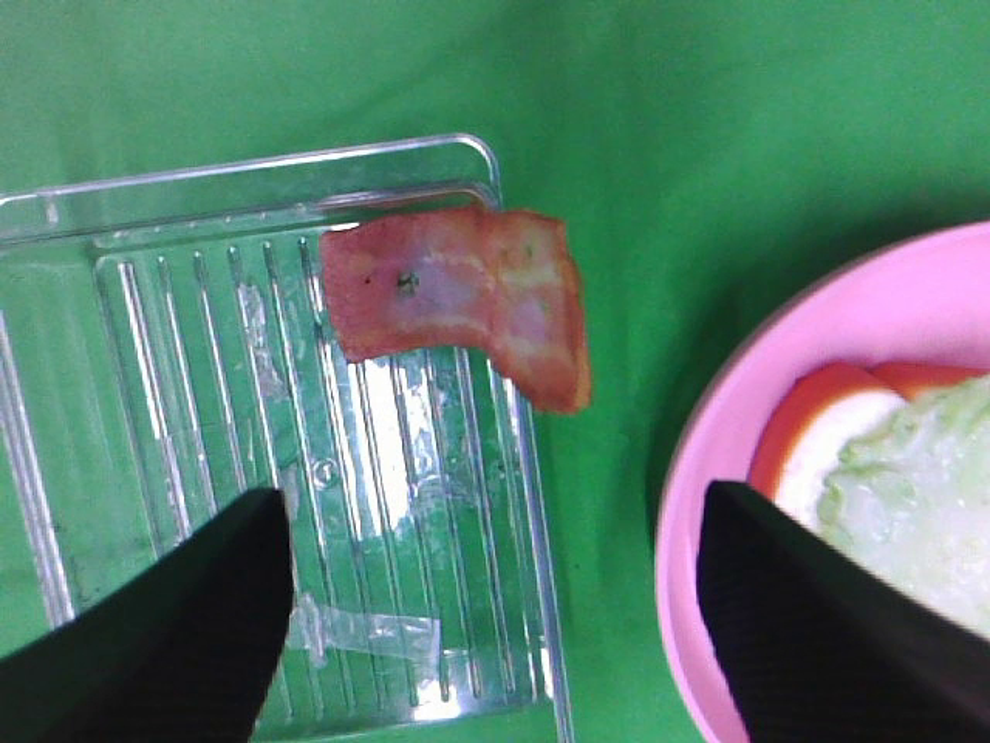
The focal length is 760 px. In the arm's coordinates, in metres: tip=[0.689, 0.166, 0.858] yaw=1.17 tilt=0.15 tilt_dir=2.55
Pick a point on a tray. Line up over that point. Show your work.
Tray: at (177, 375)
Where the gripper would land: (472, 353)
Offset right in the image ≈ -0.094 m
Offset up in the image ≈ -0.008 m
Image right, in the arm's axes = (cos(yaw), sin(yaw)) = (cos(1.17), sin(1.17)) = (0.390, 0.921)
Image up, in the arm's axes = (-sin(yaw), cos(yaw)) = (-0.921, 0.390)
Move = offset right × image right + offset up × image up = -0.094 × (0.390, 0.921) + (-0.008) × (-0.921, 0.390) = (-0.029, -0.090) m
New position = tip + move = (0.689, 0.166) + (-0.029, -0.090) = (0.660, 0.076) m
Length of the move = √((-0.029)² + (-0.090)²) = 0.095 m
Lined up to begin with (within 0.02 m)? 0.095 ≥ 0.02, so no
